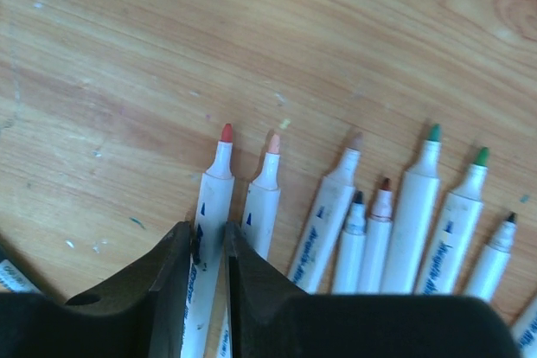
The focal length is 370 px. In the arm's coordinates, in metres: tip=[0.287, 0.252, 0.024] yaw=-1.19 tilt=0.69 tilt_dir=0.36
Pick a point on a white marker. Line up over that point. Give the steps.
White marker: at (216, 182)
Where the gripper would land: (207, 233)
Error right in the image ≈ 0.004 m
Error up in the image ≈ 0.021 m
Image right, in the arm's axes = (cos(yaw), sin(yaw)) = (cos(-1.19), sin(-1.19)) = (0.372, -0.928)
Image up, in the arm's axes = (-sin(yaw), cos(yaw)) = (0.928, 0.372)
Move = error right · image right + error up · image up = 0.004 · (0.372, -0.928) + 0.021 · (0.928, 0.372) = (0.021, 0.004) m
Goal = tip + move = (0.287, 0.252) + (0.021, 0.004) = (0.308, 0.256) m
Distance to move = √(0.021² + 0.004²) = 0.021 m
Lined up before moving (within 0.02 m)? 0.021 ≥ 0.02, so no
